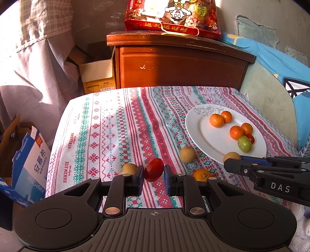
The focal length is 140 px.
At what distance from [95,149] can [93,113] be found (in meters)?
0.12

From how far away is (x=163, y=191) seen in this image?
201 millimetres

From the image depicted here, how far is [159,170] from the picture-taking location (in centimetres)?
14.2

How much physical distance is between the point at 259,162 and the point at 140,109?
0.903ft

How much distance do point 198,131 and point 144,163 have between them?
131 mm

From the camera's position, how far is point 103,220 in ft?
0.17

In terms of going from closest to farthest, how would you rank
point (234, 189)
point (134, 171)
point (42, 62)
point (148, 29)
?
point (234, 189) < point (134, 171) < point (42, 62) < point (148, 29)

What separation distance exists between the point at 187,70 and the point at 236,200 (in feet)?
1.36

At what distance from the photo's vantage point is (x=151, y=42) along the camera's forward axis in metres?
0.31

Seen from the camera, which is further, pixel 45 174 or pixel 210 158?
pixel 45 174

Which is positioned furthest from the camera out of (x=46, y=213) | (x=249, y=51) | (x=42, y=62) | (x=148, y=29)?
(x=148, y=29)

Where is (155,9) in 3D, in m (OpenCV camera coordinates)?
(0.001, -0.471, 0.398)

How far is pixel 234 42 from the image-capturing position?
0.46 metres

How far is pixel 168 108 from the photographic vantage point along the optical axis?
1.169ft

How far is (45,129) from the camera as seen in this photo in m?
0.44

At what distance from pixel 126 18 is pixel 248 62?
1.629ft

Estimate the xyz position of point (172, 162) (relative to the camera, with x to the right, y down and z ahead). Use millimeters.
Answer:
(28, 49, 240)

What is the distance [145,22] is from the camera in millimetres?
439

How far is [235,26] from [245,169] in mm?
752

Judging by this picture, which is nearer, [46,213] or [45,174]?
[46,213]

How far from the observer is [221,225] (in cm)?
4.7

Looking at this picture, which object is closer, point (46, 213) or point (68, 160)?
point (46, 213)

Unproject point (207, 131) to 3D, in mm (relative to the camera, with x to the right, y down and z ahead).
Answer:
(112, -7, 302)
